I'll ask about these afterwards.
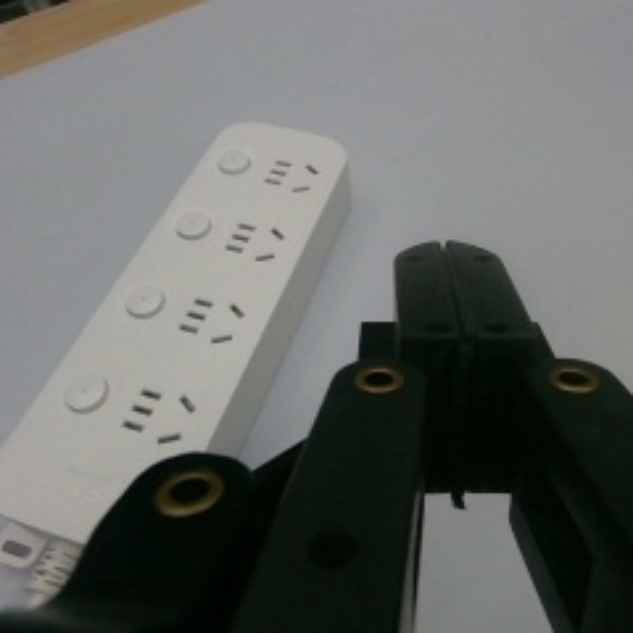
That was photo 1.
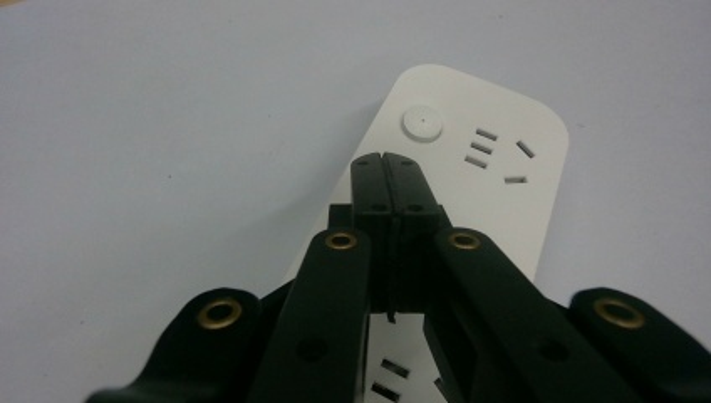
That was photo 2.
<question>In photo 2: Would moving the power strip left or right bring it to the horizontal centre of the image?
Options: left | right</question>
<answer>left</answer>
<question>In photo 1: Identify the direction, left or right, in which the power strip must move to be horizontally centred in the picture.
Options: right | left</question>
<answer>right</answer>
